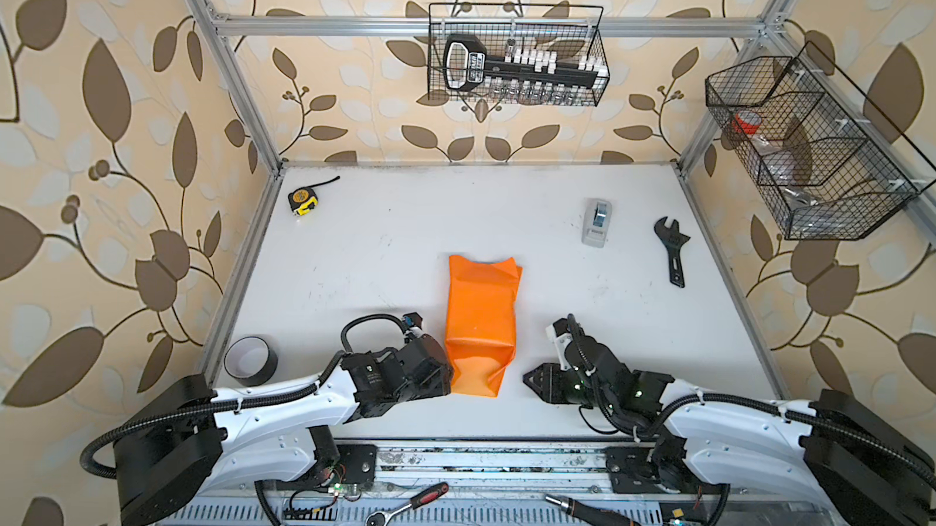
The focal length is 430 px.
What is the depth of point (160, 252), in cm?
79.8
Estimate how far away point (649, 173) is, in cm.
121.3
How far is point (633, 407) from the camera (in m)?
0.626
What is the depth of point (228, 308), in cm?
100.7
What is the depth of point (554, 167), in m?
1.229
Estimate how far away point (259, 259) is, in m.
1.054
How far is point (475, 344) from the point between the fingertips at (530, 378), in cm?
12.6
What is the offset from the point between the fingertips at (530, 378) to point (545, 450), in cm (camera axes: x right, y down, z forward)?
1.7, 10.6, -6.6
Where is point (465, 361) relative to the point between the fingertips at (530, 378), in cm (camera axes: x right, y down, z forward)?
-12.7, -2.4, 2.4
